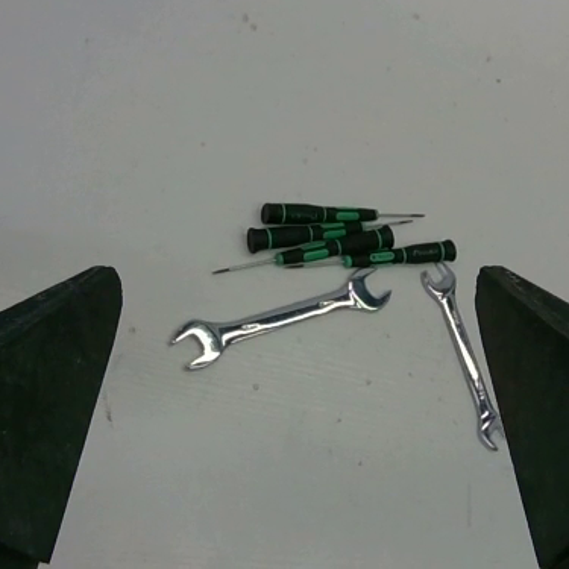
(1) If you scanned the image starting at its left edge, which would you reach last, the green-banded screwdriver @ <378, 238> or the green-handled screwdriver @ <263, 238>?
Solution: the green-banded screwdriver
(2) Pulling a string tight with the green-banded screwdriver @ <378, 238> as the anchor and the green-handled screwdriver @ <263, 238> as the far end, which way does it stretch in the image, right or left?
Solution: left
